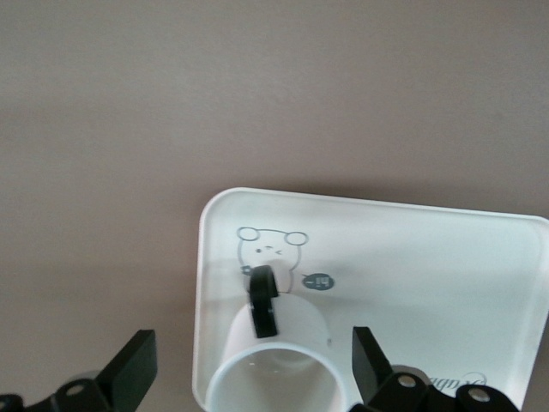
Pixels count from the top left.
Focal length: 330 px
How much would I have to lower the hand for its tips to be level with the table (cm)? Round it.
13 cm
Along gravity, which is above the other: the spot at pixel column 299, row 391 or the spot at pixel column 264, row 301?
The spot at pixel column 264, row 301
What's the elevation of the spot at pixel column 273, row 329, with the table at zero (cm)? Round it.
7 cm
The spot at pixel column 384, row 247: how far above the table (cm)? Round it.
0 cm
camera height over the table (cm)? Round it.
28 cm
